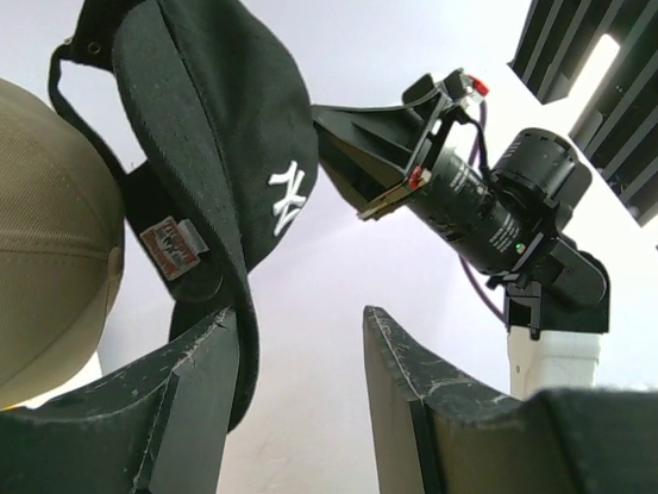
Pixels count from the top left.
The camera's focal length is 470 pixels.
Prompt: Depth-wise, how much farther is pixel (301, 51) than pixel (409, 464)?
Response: 0.74 m

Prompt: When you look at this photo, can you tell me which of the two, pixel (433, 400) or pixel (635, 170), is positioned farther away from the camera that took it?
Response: pixel (635, 170)

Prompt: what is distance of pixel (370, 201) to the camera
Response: 0.36 m

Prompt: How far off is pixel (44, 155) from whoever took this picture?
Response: 0.21 m

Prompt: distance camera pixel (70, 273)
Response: 0.21 m

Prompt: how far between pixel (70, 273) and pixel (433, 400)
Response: 0.20 m

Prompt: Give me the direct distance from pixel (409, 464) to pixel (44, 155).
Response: 0.22 m

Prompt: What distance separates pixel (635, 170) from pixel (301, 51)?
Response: 2.22 m

